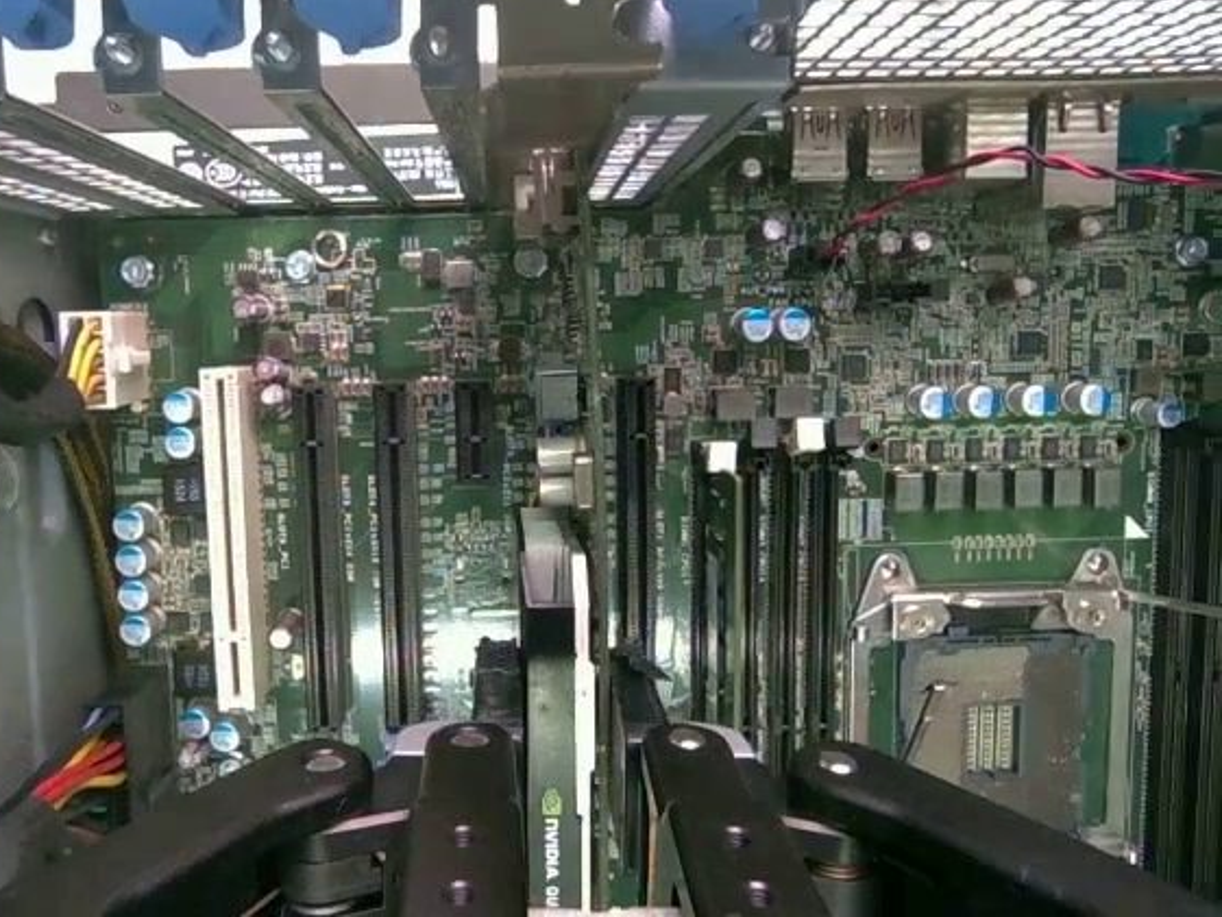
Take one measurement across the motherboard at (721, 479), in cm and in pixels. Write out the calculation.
Actual size ≈ 27.4 cm
Edge pixels: (116, 434), (1158, 513)
Size in pixels = sqrt((1158 - 116)^2 + (513 - 434)^2) = 1045 px
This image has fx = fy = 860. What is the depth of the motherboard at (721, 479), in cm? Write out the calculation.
Distance = focal length * actual size / size in pixels = 860 * 27.4 / 1045 = 22.5 cm
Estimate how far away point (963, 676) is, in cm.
22.6
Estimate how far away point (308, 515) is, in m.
0.221
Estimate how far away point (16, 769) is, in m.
0.190
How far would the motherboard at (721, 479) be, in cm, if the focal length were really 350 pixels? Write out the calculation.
Distance = focal length * actual size / size in pixels = 350 * 27.4 / 1045 = 9.2 cm
